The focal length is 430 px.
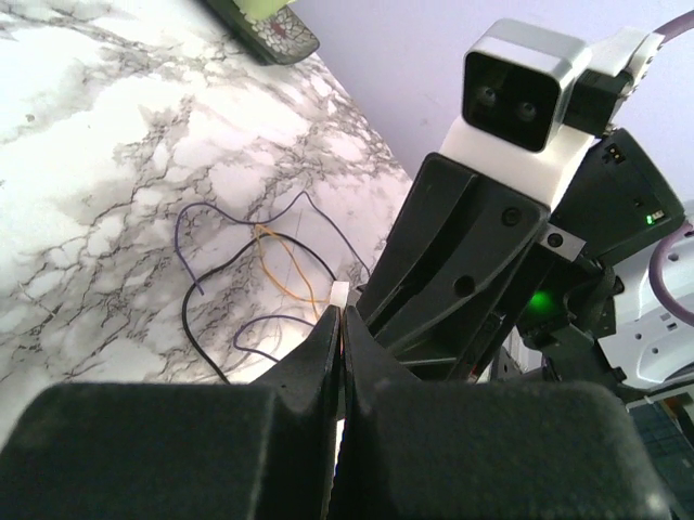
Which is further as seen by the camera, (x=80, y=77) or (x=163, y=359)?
(x=80, y=77)

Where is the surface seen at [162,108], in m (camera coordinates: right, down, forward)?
(-0.149, -0.123, 0.341)

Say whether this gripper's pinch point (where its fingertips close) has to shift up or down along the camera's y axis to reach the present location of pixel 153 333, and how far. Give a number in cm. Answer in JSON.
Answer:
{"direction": "down", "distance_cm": 2.3}

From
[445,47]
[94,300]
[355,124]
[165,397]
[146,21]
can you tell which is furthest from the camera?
[445,47]

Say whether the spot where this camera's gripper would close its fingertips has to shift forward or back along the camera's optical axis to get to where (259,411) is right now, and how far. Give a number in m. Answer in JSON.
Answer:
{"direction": "back", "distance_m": 0.117}

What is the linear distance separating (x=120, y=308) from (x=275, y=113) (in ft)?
1.035

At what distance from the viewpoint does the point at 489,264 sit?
165mm

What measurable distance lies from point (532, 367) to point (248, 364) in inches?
20.94

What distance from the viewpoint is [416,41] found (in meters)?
0.698

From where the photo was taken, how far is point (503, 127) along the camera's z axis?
0.558 feet

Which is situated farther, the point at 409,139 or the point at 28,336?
the point at 409,139

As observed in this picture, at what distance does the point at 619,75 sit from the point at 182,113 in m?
0.320

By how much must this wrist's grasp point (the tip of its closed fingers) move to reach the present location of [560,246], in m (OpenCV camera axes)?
(0.099, -0.024, 0.033)

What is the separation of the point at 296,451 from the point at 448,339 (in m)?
0.152

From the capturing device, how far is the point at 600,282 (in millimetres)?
228

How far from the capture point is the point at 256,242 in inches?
13.48

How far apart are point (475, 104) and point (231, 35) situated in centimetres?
42.9

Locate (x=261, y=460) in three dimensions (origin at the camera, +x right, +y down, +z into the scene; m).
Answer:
(-0.007, 0.016, 0.033)

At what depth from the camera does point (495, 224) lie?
16.8cm

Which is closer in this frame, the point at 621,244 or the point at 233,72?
the point at 621,244

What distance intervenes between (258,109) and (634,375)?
17.87 inches

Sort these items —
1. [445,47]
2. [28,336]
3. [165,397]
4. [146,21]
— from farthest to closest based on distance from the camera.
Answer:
1. [445,47]
2. [146,21]
3. [28,336]
4. [165,397]

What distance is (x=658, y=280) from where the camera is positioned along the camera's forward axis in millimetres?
263

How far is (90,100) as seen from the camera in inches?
11.48

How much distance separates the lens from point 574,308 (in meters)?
0.241

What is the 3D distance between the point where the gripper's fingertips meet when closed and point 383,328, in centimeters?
2.8

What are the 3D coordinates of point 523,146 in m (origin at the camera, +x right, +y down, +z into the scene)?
(0.071, -0.046, 0.170)
